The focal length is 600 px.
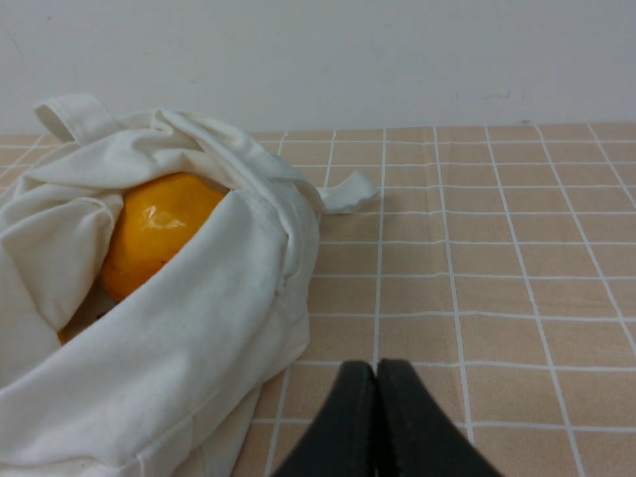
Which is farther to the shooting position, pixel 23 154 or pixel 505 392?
pixel 23 154

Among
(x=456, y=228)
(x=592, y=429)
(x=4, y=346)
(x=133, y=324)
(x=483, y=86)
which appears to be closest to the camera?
(x=592, y=429)

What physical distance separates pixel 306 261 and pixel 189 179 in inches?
4.18

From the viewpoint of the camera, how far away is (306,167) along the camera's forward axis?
1.812 feet

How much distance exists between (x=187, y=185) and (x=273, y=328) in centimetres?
14.5

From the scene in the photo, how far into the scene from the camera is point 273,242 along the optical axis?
25.6 cm

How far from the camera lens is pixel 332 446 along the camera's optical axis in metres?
0.08

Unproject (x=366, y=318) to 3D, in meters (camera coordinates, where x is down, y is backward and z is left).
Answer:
(0.050, -0.374, -0.030)

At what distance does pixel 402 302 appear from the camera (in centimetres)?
38.5

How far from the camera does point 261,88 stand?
611 millimetres

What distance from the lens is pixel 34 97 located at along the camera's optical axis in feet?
2.10

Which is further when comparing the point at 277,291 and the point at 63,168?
the point at 63,168

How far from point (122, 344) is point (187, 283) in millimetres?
31

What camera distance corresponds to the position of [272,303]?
243mm

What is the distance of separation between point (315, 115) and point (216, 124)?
25.8 centimetres

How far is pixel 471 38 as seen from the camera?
559mm

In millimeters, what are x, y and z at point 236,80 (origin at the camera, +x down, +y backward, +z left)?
(-158, -608, 82)

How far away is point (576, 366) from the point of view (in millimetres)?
331

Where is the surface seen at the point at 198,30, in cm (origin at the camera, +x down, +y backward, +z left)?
(-19.7, -58.0, 11.3)

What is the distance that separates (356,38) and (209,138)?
27.2 cm

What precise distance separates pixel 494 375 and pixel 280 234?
15.3cm

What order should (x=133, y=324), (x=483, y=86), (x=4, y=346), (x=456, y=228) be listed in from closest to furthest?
(x=133, y=324) → (x=4, y=346) → (x=456, y=228) → (x=483, y=86)

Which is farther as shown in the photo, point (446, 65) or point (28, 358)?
point (446, 65)
